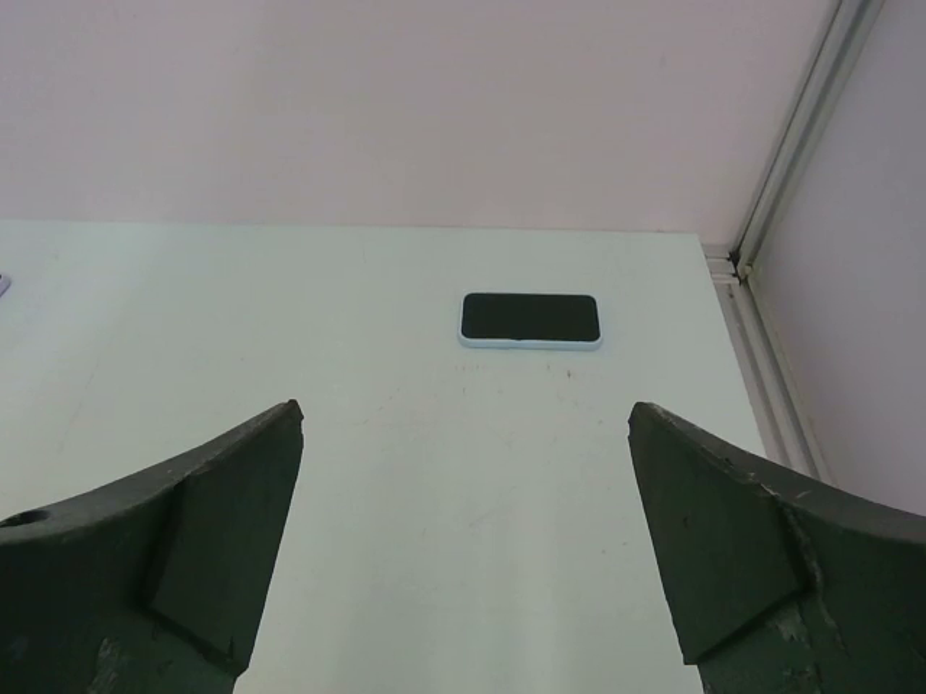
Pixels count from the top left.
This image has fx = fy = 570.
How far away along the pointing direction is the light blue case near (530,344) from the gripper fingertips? 29.1 cm.
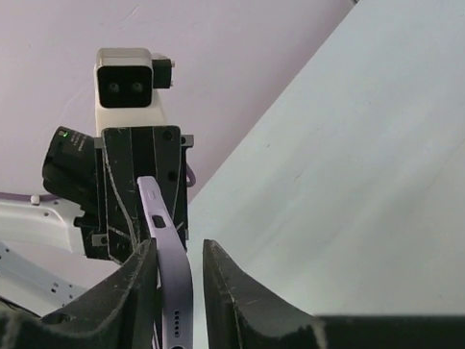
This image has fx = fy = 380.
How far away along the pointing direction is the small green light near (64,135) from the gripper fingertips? 20.6 cm.
